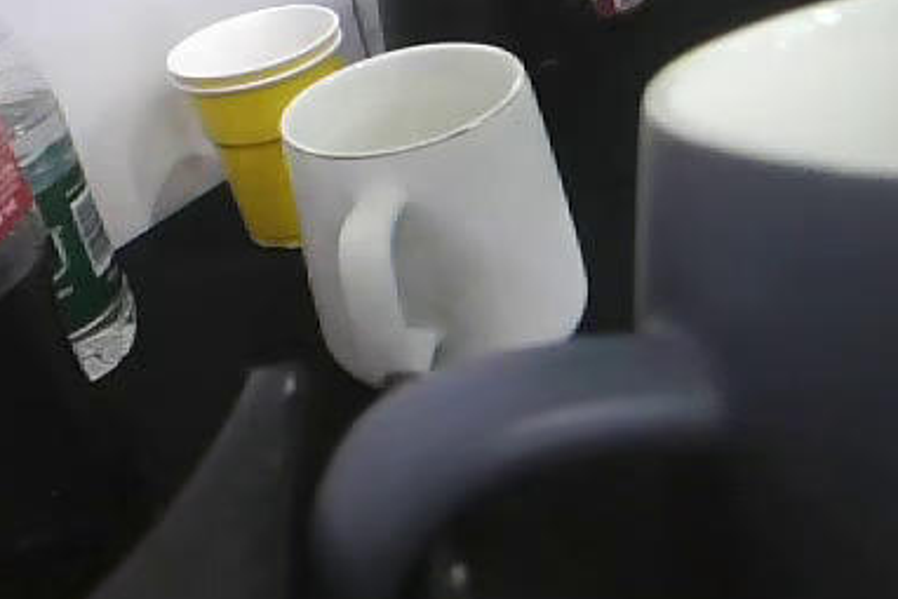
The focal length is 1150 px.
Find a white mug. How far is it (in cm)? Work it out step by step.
Pixel: (443, 254)
Edges: (304, 238), (557, 175)
Apparent span = √((557 − 304)² + (238 − 175)²) = 261 px
True span ≈ 8.3 cm
Depth = focal length × true span / apparent span = 1150 × 8.3 / 261 = 36.6 cm
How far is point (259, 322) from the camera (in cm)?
40.9
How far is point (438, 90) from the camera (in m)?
0.41
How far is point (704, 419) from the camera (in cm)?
8.3
